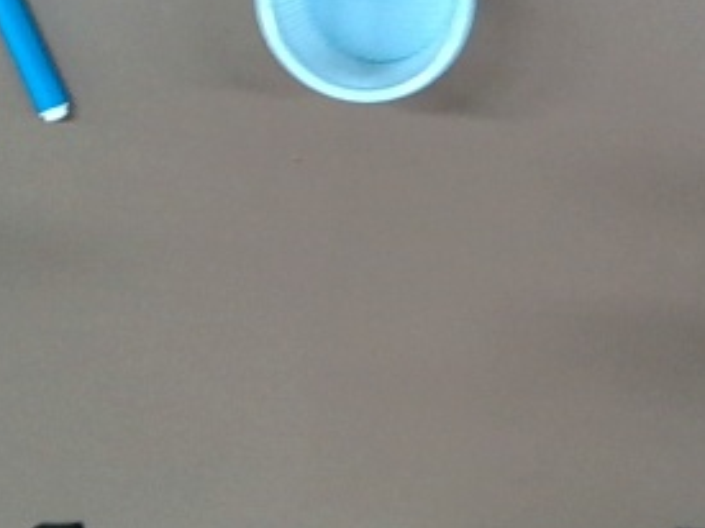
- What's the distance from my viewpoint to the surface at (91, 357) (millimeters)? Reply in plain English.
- The depth of the surface at (91, 357) is 590 mm.
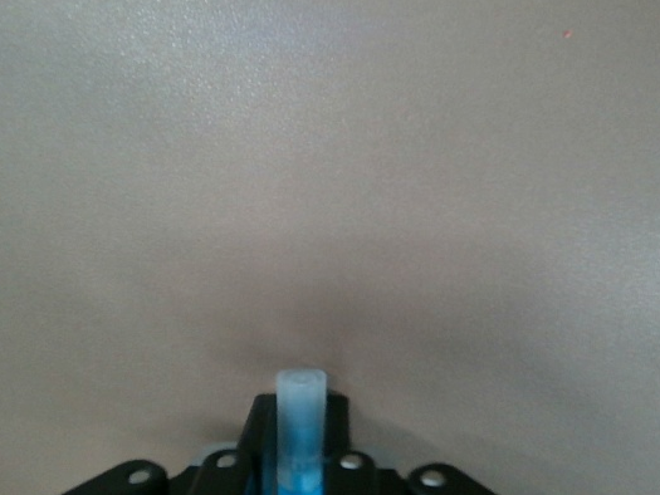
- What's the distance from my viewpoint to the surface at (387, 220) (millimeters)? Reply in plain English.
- The depth of the surface at (387, 220) is 151 mm.
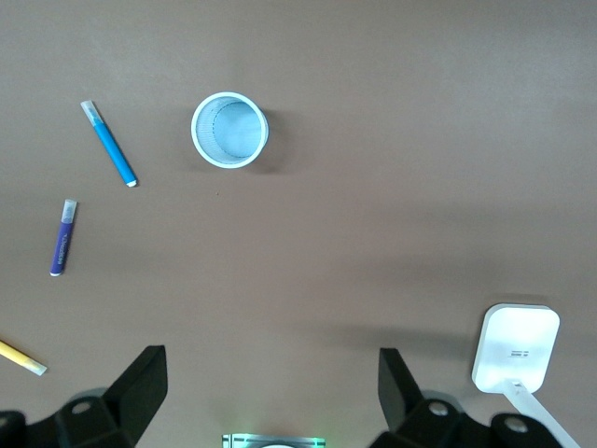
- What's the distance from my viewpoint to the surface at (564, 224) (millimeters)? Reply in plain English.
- The depth of the surface at (564, 224) is 562 mm.
